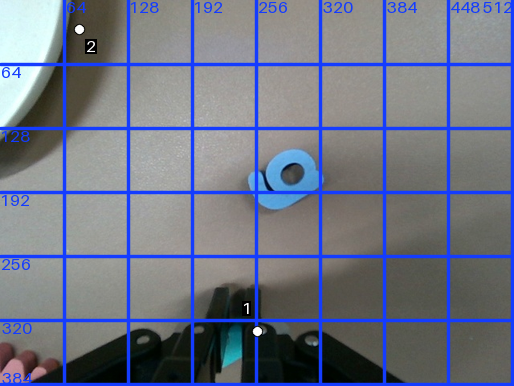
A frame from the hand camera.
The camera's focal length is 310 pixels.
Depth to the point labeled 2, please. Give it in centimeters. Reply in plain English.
Close to 15.6 centimeters.
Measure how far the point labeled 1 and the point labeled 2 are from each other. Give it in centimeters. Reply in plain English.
Around 16.7 centimeters.
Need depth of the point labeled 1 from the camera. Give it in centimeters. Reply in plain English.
Maybe 11.6 centimeters.
